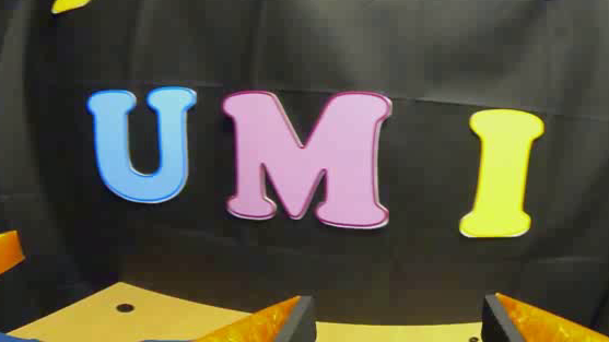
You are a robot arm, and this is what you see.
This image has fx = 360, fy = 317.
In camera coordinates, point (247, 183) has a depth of 76 centimeters.
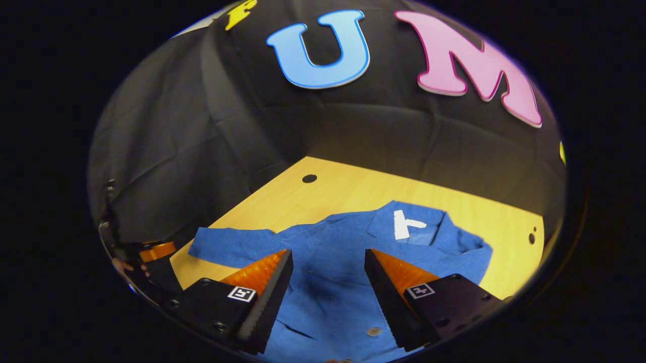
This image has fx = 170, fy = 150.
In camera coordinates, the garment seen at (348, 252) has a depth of 31 centimeters.
